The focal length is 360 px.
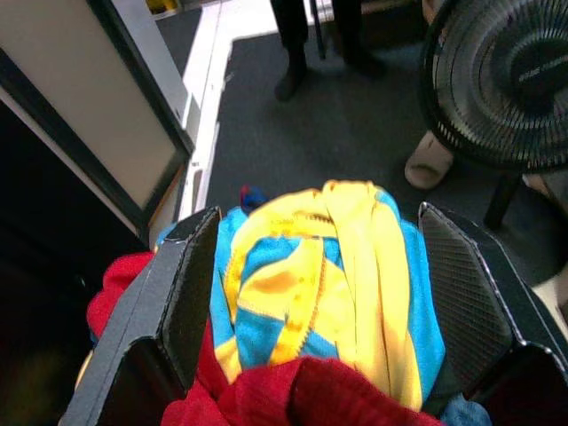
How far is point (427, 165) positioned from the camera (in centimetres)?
91.2

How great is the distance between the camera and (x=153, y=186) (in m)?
0.976

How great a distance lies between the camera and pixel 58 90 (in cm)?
70.7

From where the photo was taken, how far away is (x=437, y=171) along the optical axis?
901 mm

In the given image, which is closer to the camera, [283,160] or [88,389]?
[88,389]

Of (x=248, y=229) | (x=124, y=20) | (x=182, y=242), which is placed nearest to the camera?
(x=182, y=242)

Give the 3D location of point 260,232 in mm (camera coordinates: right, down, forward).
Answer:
(-17, 14, 259)

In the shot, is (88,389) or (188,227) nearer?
(88,389)

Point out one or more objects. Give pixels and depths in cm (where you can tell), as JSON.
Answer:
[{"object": "yellow-and-blue garment", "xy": [328, 284], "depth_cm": 23.0}, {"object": "red garment", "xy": [284, 394]}]

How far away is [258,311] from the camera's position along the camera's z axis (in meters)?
0.229

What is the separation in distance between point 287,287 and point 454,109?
0.462 meters

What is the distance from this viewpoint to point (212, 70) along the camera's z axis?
4.606 ft

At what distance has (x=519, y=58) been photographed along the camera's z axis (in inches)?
19.72

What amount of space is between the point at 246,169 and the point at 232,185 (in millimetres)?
64

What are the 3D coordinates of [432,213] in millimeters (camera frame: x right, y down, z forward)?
(43, 0, 106)

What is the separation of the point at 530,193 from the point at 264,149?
703 mm

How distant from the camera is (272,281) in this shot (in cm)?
23.6
